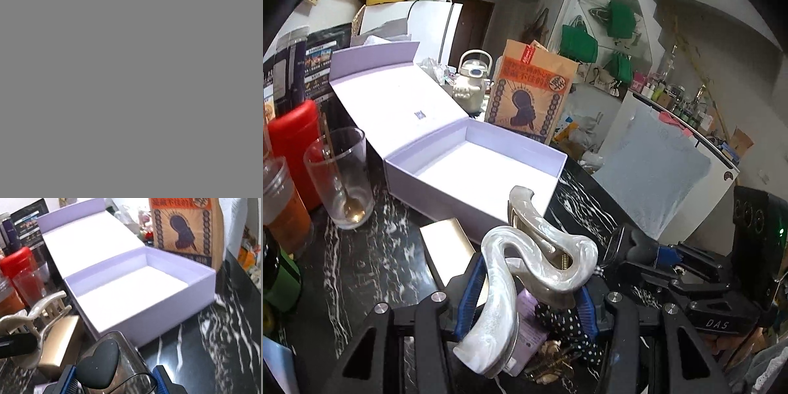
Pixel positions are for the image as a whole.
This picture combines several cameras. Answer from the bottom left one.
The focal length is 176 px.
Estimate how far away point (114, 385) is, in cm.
9.2
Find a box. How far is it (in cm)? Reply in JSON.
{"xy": [141, 286], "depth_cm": 36.9}
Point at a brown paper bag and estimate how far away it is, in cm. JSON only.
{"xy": [184, 218], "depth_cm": 30.0}
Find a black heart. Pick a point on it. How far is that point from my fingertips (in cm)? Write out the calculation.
Where the fingertips would meet: pixel (116, 370), depth ≈ 12.9 cm
Black heart: pixel (98, 367), depth ≈ 9.7 cm
Ahead = object depth − fingertip depth = 9.7 − 12.9 = -3.2 cm
Right of the fingertips ≈ -1.1 cm
Down from the fingertips ≈ -1.1 cm
Distance = √(ahead² + right² + down²) = √((-3.2)² + (-1.1)² + (-1.1)²) = 3.6 cm
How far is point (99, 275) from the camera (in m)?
0.40
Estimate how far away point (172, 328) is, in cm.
26.2
